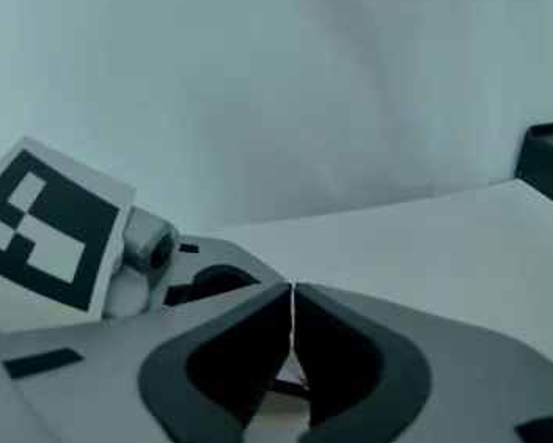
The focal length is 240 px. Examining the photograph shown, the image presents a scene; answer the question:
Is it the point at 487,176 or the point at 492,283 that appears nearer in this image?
the point at 492,283

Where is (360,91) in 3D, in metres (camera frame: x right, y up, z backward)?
(0.114, 0.174, -0.277)

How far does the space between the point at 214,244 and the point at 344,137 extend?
25.4cm

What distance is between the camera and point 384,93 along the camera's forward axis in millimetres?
265

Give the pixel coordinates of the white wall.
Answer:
[269,11]

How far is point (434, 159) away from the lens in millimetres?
289

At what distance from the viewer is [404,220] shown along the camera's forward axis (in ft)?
0.870

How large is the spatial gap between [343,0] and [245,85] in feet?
0.603

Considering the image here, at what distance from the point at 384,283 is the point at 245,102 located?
30.8 centimetres

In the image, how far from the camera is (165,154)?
16.78 inches

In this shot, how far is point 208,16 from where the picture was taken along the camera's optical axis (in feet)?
0.869

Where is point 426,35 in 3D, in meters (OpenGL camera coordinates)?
(0.186, 0.224, -0.201)

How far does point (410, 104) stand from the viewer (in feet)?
0.851

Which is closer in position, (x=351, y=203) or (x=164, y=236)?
(x=164, y=236)

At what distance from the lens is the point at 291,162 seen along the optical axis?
37.3cm

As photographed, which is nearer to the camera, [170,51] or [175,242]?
[175,242]

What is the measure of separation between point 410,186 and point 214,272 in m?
0.309

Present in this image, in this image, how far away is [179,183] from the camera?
1.496 feet
